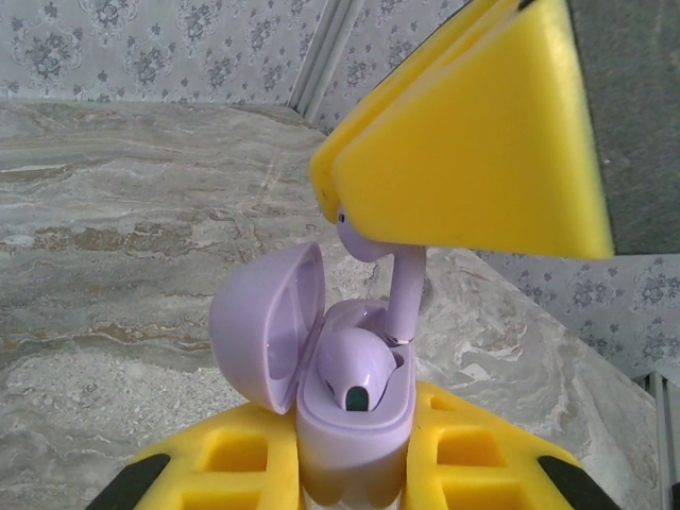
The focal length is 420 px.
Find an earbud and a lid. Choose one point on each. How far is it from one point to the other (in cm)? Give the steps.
Earbud: at (355, 361), depth ≈ 6.7 cm
Lid: at (268, 308), depth ≈ 6.5 cm
Difference across the image ≈ 1.6 cm
Depth difference = 6.7 − 6.5 = 0.2 cm
Distance = √(difference across the image² + depth difference²) = √(1.6² + 0.2²) = 1.6 cm
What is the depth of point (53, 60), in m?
0.449
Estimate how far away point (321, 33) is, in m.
0.725
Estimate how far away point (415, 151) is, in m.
0.060
